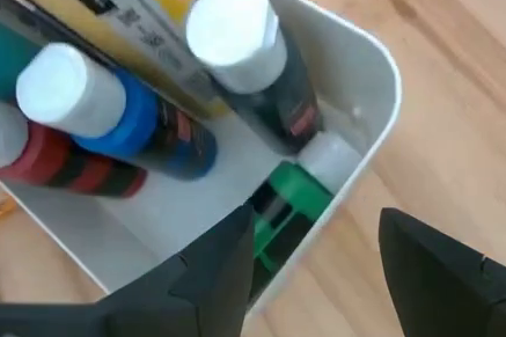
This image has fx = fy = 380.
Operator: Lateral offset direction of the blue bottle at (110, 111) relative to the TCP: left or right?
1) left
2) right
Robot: 1) left
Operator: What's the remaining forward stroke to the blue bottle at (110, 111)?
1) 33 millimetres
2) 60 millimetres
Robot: 1) 33 millimetres
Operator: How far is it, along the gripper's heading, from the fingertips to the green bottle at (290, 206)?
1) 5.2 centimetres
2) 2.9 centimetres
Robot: 1) 5.2 centimetres
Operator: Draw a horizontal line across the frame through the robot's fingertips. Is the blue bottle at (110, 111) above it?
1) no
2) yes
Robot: 2) yes
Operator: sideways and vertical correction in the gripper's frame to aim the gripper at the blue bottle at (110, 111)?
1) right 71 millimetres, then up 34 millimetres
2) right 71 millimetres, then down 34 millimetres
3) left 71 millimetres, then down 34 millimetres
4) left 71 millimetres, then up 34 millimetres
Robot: 4) left 71 millimetres, then up 34 millimetres
